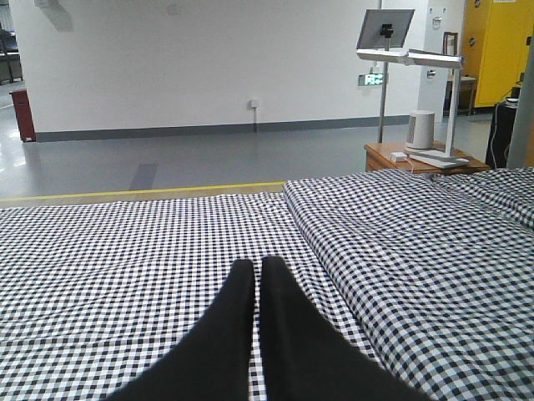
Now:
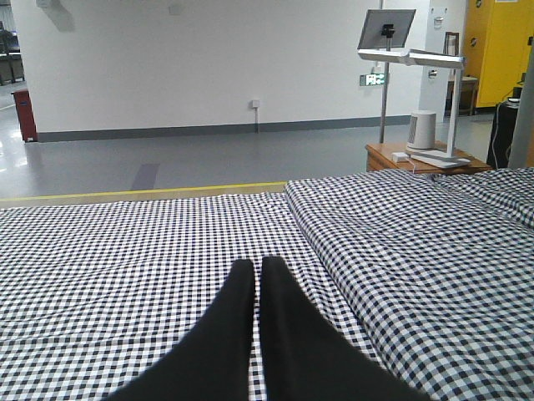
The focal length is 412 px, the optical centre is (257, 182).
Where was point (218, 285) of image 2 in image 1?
[217, 285]
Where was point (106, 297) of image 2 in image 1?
[104, 298]
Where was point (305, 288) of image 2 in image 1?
[304, 288]
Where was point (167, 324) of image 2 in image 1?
[165, 325]
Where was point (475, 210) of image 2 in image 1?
[473, 210]
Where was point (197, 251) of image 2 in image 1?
[195, 251]
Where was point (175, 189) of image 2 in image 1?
[174, 189]
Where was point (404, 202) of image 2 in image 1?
[403, 202]
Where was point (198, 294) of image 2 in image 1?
[197, 294]
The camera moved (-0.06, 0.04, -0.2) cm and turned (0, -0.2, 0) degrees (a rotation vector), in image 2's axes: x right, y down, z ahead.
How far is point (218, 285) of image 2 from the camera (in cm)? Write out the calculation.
Match in image 1: (217, 285)
Lens distortion: small
Without the rotation = (217, 285) rotated by (0, 0.2, 0) degrees = (218, 285)
Shift in x = 218 - 218 = 0 px, too small to triangulate
Depth ≈ 95.3 cm
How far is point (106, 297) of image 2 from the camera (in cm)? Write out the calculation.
Match in image 1: (104, 298)
Lens distortion: small
Without the rotation = (104, 298) rotated by (0, 0.2, 0) degrees = (106, 298)
Shift in y = 298 - 297 = 1 px, too small to triangulate
Depth ≈ 91.3 cm
